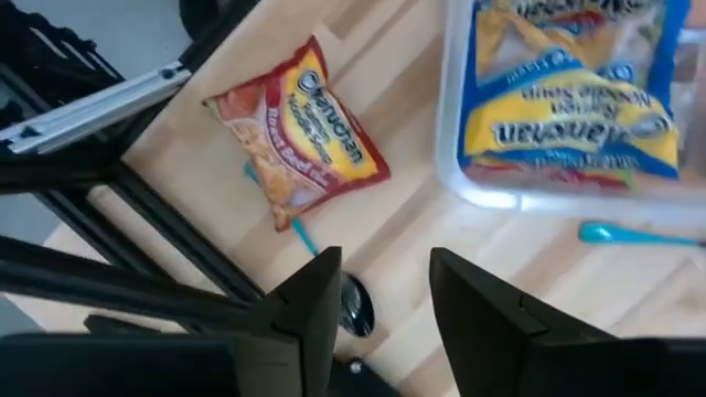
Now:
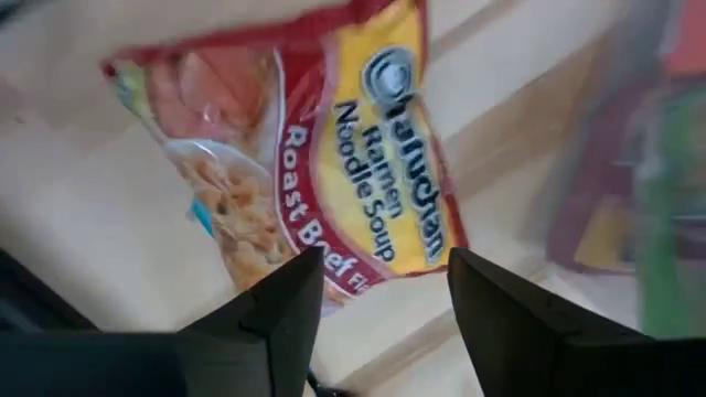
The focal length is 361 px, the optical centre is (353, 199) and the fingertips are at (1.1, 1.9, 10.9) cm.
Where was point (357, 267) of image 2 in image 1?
[313, 167]
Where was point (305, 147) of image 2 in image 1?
[277, 119]
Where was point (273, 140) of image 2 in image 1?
[262, 114]
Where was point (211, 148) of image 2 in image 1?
[240, 121]
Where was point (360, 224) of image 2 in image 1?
[309, 146]
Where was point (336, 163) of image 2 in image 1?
[292, 120]
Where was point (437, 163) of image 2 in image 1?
[344, 116]
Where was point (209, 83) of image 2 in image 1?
[238, 100]
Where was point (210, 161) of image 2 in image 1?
[240, 125]
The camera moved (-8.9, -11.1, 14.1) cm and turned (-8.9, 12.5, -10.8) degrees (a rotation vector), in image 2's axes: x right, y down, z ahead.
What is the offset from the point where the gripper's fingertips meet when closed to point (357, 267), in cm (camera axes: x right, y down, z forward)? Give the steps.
Match in image 1: (313, 167)
Lens distortion: small
Corrected for the turn = (313, 167) rotated by (8.9, -12.5, 10.8) degrees = (241, 91)
Shift in y = 91 − 267 = -176 px
Pixels from centre = 91 − 199 = -108 px
Depth = (focal length × move down − pixels from centre × move ahead) ÷ shift = (361 × (-11.1) − (-108) × 14.1) ÷ (-176) = (-4007.1 − (-1522.8)) ÷ (-176) = -2484.3 ÷ (-176) = 14.1 cm
Right of the camera = (x − centre x) × depth ÷ focal length = (357 − 353) × 14.1 ÷ 361 = 0.2 cm
Down from the camera = (y − centre y) × depth ÷ focal length = (267 − 199) × 14.1 ÷ 361 = 2.7 cm
From the fingertips = (right, down, depth) − fingertips = (0.2, 2.7, 14.1) − (1.1, 1.9, 10.9) = (-0.9, 0.8, 3.2) cm
Is that point where the fingertips would close? no
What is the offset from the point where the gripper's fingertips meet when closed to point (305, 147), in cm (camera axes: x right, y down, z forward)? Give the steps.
Match in image 1: (277, 119)
Lens distortion: small
Corrected for the turn = (277, 119) rotated by (8.9, -12.5, 10.8) degrees = (208, 27)
Shift in y = 27 − 147 = -120 px
Pixels from centre = 27 − 199 = -172 px
Depth = (focal length × move down − pixels from centre × move ahead) ÷ shift = (361 × (-11.1) − (-172) × 14.1) ÷ (-120) = (-4007.1 − (-2425.2)) ÷ (-120) = -1581.9 ÷ (-120) = 13.2 cm
Right of the camera = (x − centre x) × depth ÷ focal length = (305 − 353) × 13.2 ÷ 361 = -1.8 cm
Down from the camera = (y − centre y) × depth ÷ focal length = (147 − 199) × 13.2 ÷ 361 = -1.9 cm
From the fingertips = (right, down, depth) − fingertips = (-1.8, -1.9, 13.2) − (1.1, 1.9, 10.9) = (-2.9, -3.8, 2.3) cm
Is that point where the fingertips would close? no
